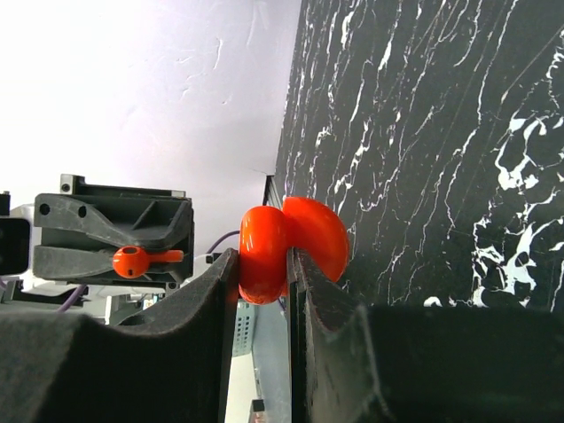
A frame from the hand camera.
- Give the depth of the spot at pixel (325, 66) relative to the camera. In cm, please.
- 50 centimeters.
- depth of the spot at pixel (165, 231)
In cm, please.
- 19 centimeters.
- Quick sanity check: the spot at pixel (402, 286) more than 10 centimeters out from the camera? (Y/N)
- Y.
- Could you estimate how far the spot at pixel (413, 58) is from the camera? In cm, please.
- 29 centimeters.
